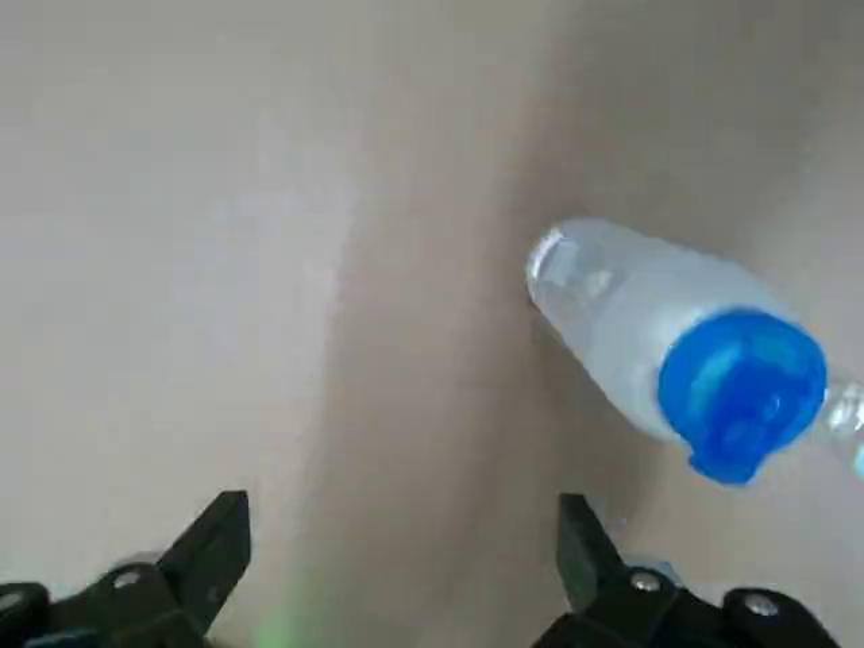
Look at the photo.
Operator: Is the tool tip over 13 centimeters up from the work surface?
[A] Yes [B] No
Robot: A
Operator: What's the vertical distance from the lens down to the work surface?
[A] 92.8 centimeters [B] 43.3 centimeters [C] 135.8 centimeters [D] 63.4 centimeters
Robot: B
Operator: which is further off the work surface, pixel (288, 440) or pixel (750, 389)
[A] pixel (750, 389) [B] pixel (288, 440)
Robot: A
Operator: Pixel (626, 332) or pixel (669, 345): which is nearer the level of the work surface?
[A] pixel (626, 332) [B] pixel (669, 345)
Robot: A
